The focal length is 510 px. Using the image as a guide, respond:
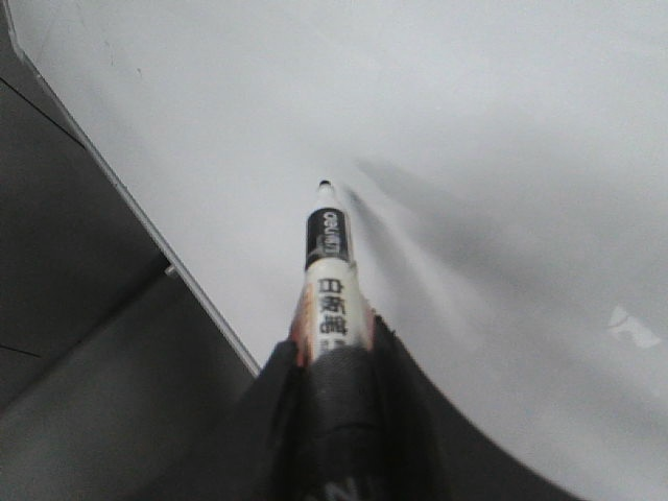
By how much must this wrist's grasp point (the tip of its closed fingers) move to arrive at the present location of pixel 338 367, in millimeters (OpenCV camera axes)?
(-1, -8, -20)

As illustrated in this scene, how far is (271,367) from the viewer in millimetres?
98

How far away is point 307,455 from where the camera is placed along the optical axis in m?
0.074

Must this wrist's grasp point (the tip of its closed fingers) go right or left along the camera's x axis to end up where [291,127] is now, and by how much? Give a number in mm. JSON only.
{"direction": "left", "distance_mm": 21}

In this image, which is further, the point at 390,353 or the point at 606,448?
the point at 606,448

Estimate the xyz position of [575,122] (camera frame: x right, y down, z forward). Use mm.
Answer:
(66, -31, 140)

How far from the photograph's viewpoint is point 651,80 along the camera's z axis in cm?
12.2

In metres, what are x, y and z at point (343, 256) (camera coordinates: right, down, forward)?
(0.004, 0.005, 0.151)

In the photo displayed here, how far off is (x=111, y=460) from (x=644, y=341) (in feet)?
3.983

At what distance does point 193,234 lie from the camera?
0.402m

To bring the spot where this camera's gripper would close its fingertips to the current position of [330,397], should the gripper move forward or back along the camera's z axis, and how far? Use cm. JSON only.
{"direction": "back", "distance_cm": 2.9}

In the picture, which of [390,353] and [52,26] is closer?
[390,353]

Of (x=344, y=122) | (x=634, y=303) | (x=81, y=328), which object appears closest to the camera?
(x=634, y=303)

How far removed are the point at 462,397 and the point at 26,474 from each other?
129.1 cm

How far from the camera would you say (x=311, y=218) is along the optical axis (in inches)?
6.82

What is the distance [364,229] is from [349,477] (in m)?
0.165

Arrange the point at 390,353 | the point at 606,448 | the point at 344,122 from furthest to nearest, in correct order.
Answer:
the point at 344,122
the point at 606,448
the point at 390,353

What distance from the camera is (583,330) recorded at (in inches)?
6.34

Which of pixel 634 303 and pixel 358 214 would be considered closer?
pixel 634 303

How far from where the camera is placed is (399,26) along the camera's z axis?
0.173 metres

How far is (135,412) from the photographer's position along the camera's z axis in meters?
1.147

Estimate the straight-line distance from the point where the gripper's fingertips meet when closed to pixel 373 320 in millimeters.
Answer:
16

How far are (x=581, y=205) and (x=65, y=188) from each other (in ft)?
3.213

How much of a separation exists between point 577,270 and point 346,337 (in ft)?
0.273

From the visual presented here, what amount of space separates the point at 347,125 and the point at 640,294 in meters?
0.122

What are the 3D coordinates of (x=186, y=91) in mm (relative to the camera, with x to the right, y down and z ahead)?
(-88, -90, 315)

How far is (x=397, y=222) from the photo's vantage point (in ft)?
0.692
